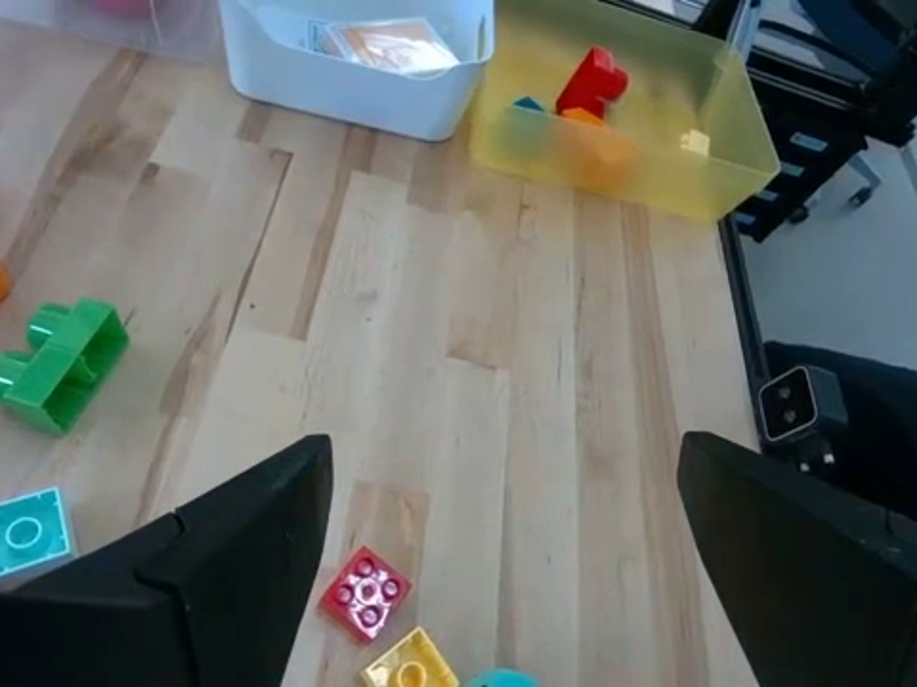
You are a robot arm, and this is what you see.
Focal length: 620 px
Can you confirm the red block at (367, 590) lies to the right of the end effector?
no
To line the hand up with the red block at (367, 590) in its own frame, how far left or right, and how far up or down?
left: 5 centimeters, then down: 16 centimeters
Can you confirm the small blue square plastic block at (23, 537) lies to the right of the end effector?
no
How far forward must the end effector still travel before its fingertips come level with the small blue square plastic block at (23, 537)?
~13 centimeters
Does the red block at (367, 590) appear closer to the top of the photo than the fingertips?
no
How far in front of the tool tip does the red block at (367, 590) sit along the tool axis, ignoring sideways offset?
~14 centimeters
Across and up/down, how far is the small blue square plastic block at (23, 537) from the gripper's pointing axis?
left: 20 centimeters, then down: 11 centimeters
